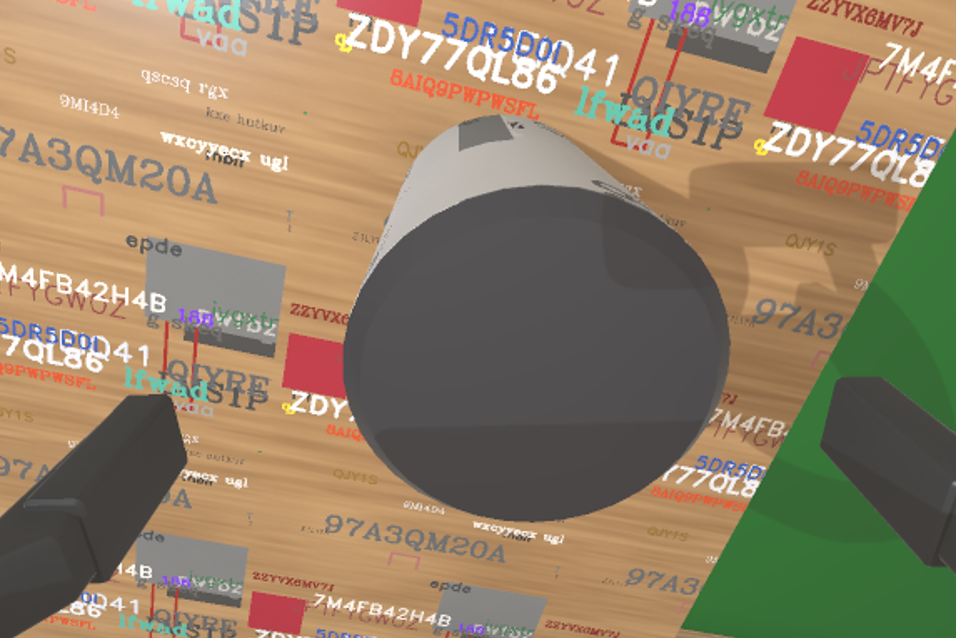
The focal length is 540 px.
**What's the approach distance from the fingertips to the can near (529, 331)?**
0.9 cm.

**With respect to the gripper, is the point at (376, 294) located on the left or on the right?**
Left.

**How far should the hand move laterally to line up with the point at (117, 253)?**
13.9 cm to the left.

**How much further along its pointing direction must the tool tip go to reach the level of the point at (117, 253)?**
11.8 cm.

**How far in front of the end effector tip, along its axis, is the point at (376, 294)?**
1.1 cm.

